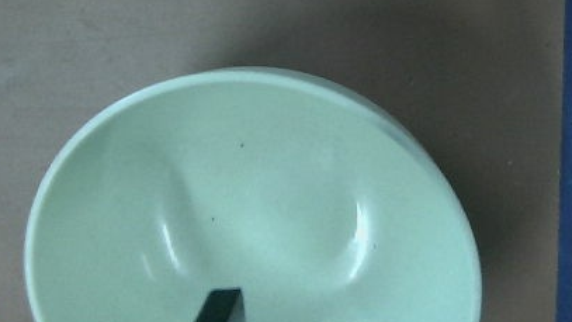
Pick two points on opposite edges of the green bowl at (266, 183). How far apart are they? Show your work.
Actual span ≈ 12.9 cm
Edges: (27, 238), (472, 238)
Apparent span = 472 - 27 = 445 px
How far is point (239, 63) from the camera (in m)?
0.230
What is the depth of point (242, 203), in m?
0.241
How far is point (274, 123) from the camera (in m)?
0.229
